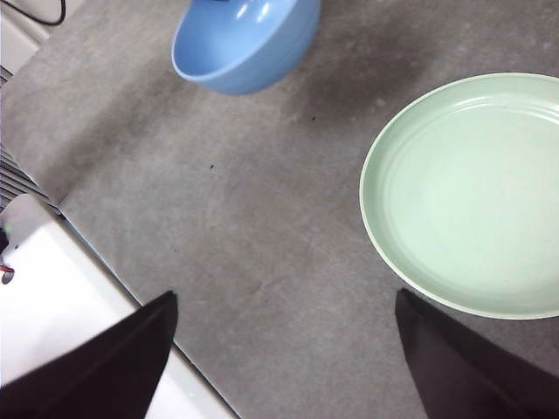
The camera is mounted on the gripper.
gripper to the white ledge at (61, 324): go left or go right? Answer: left
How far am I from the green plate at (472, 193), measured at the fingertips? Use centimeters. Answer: 24.7
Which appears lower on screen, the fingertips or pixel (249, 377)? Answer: pixel (249, 377)
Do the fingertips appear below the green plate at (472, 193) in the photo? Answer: yes
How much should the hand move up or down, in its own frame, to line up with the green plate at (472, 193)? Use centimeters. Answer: down: 3.1
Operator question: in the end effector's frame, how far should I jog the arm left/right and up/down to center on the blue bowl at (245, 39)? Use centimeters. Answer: left: 3.9, up: 8.6
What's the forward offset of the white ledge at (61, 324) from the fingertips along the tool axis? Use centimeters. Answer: 23.7
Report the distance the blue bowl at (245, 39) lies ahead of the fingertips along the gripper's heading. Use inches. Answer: 12.0
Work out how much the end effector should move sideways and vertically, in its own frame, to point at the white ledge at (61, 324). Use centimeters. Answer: left: 23.5, down: 19.0
